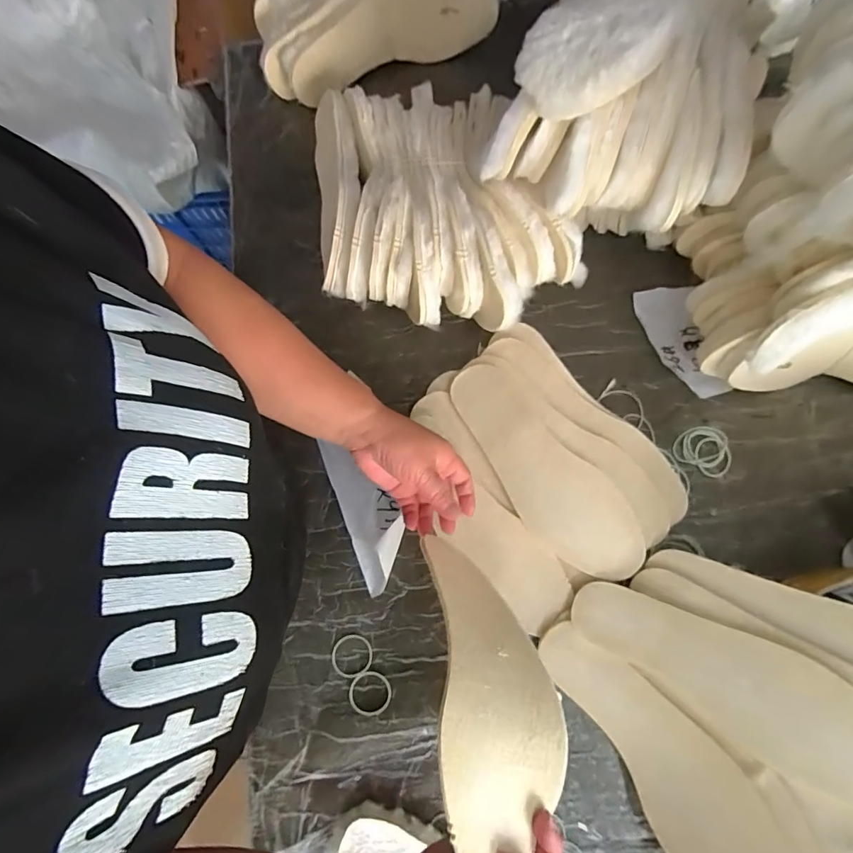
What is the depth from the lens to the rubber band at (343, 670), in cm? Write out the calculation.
Edge pixels: (352, 632), (352, 679)
Actual size across the line of sight: about 4.9 cm
Apparent size = 679 - 632 = 47 px
Focal length: about 470 px
Distance from the camera = focal length * actual size / apparent size = 470 * 4.9 / 47 = 49.0 cm
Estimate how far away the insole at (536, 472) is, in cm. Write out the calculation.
Edge pixels: (451, 385), (636, 571)
Actual size across the line of sight: about 28.3 cm
Apparent size = sqrt((636 - 451)^2 + (571 - 385)^2) = 262 px
Distance from the camera = focal length * actual size / apparent size = 470 * 28.3 / 262 = 50.8 cm
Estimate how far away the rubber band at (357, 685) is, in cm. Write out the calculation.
Edge pixels: (368, 669), (368, 717)
Actual size across the line of sight: about 5.0 cm
Apparent size = 717 - 669 = 48 px
Distance from the camera = focal length * actual size / apparent size = 470 * 5.0 / 48 = 49.0 cm
